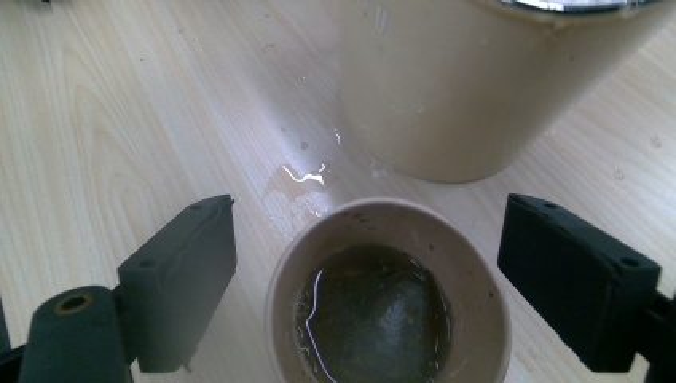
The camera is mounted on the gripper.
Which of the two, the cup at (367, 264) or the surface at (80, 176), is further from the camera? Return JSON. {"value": "surface at (80, 176)"}
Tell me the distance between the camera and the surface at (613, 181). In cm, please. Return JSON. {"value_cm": 22.1}
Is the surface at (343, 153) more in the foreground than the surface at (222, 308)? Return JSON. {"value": false}
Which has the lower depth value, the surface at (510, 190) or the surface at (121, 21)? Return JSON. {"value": "surface at (510, 190)"}
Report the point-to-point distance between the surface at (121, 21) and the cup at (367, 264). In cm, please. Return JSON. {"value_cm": 26.6}
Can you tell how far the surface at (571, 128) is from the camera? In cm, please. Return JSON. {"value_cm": 23.7}
